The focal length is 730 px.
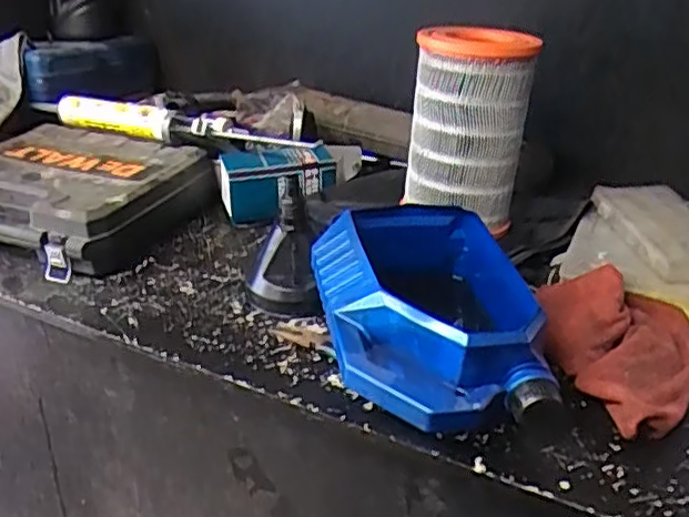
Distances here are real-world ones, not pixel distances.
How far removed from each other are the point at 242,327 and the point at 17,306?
295 millimetres

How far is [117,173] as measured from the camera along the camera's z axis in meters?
1.062

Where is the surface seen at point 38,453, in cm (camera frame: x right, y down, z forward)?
(-47.3, 30.1, 110.7)

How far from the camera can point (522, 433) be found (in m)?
0.719

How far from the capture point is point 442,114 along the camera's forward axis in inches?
39.55

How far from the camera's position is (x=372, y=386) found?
67.0cm

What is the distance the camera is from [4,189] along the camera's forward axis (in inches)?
38.90

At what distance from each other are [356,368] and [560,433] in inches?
8.61

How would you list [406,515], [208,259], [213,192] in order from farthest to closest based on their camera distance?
[213,192]
[208,259]
[406,515]

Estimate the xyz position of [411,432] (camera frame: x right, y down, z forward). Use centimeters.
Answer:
(6.4, 16.8, 71.0)

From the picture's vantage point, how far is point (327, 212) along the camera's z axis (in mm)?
1054

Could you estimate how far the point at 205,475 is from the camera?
943 mm

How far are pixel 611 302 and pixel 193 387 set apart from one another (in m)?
0.510

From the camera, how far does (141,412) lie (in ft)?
3.203

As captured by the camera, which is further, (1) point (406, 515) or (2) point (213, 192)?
(2) point (213, 192)

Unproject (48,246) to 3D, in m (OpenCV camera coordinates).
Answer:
(-0.388, -0.015, 0.940)

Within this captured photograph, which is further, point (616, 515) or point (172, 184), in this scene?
point (172, 184)

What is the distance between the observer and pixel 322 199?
1.108 metres

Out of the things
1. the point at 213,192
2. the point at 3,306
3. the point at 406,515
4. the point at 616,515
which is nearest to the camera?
the point at 616,515

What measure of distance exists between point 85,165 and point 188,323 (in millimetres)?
361

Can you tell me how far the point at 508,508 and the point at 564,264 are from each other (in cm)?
35.1

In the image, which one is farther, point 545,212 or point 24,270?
point 545,212

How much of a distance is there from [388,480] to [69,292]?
0.479 metres
